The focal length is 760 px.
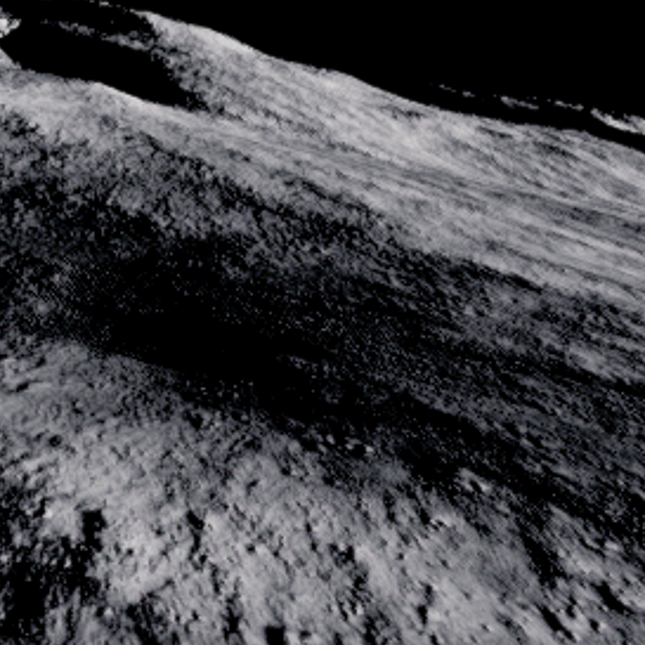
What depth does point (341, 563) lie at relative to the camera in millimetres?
19233

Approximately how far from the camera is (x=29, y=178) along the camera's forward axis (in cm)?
7572

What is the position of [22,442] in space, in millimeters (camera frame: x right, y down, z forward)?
(-10158, 4094, 24433)

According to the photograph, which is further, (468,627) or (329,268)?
(329,268)

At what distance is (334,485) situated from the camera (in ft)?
81.1

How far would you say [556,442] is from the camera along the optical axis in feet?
106

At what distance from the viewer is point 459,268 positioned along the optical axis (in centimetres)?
7262

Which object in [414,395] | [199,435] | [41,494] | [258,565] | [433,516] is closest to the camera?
[258,565]

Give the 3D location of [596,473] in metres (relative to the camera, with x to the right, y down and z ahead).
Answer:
(10.05, 5.70, 29.32)

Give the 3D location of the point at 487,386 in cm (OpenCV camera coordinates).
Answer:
(809, 327, 3894)

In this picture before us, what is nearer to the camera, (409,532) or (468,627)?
(468,627)

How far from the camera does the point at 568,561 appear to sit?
2164 centimetres

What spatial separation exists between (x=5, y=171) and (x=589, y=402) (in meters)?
62.4

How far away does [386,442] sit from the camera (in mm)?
29651

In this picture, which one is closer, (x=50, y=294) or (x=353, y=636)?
(x=353, y=636)

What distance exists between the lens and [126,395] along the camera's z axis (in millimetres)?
32314

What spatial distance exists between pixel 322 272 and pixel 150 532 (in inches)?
1724

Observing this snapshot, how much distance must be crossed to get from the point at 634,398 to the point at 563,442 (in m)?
10.1

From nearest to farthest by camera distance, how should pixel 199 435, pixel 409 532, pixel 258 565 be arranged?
pixel 258 565 < pixel 409 532 < pixel 199 435

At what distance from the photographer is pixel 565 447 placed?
3178 centimetres

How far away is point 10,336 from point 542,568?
30663 millimetres

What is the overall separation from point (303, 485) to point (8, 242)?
43652 mm

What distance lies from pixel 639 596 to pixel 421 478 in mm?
7866
